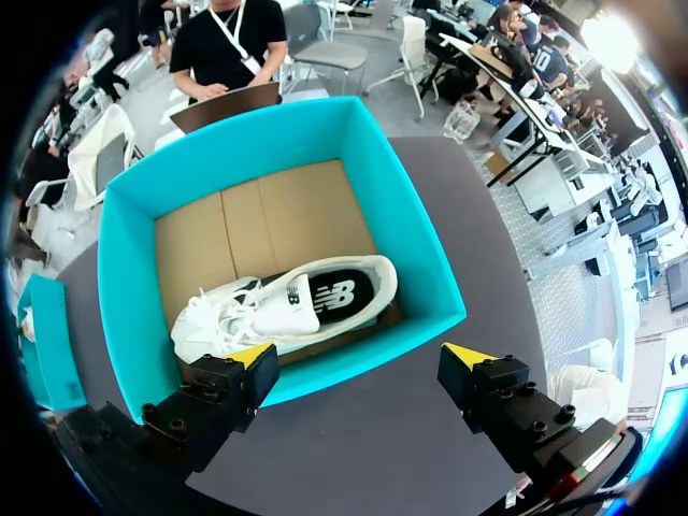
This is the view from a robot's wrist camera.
### Check whether the distance from the camera to the white shoe near (281,306) is below 9 centimeters. (yes/no)
No.

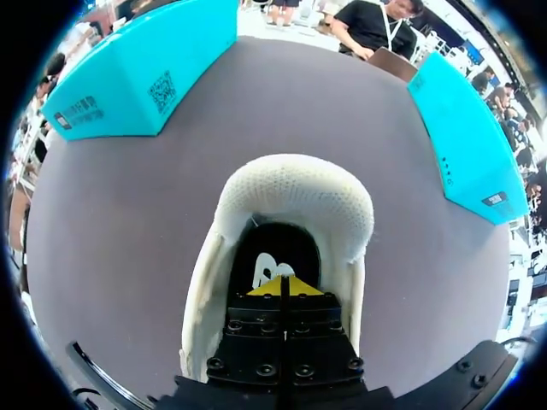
### Check whether the distance from the camera to the spot at (365,127) is below 50 centimeters. (yes/no)
Yes.

